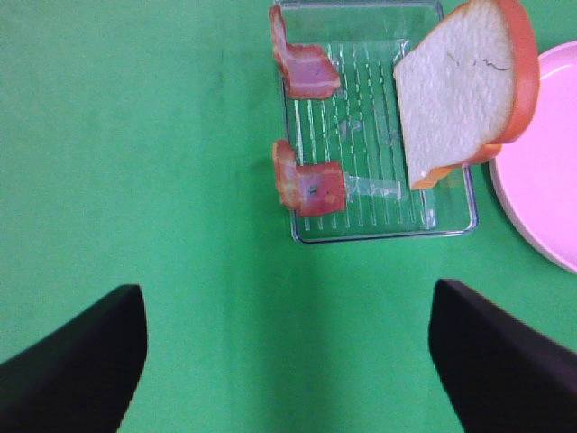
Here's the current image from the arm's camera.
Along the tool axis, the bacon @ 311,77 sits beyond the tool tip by 28.5 cm.
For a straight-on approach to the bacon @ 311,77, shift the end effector 2.5 cm right and 3.3 cm up.
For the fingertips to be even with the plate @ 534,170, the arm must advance 25.1 cm.
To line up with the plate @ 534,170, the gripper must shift right.
